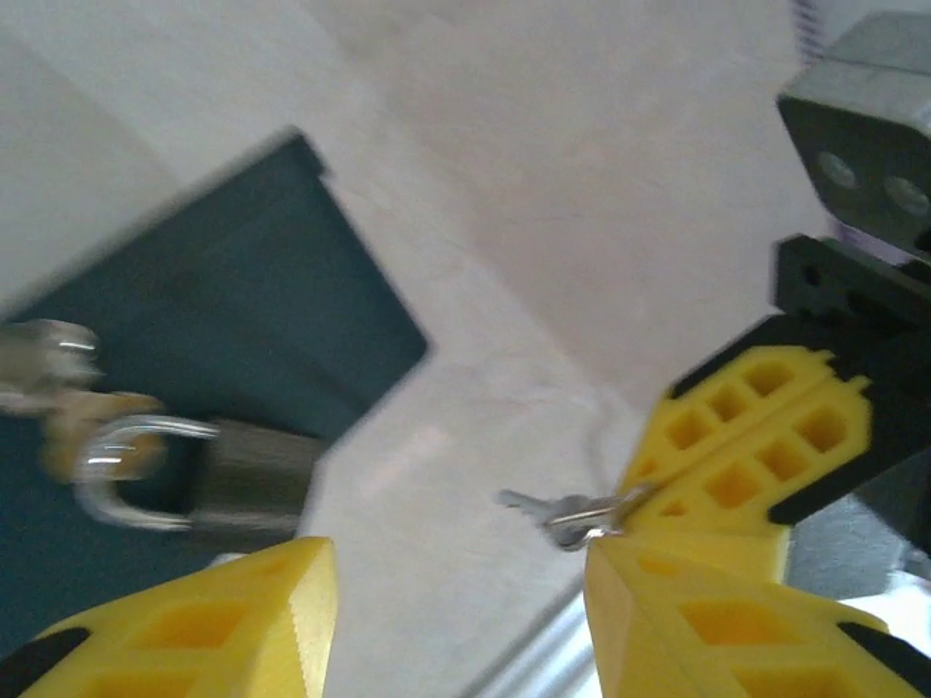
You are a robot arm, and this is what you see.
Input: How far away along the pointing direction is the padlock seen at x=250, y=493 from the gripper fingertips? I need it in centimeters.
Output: About 3.8 cm
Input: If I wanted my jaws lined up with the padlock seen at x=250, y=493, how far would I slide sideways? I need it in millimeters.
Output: Left: 49 mm
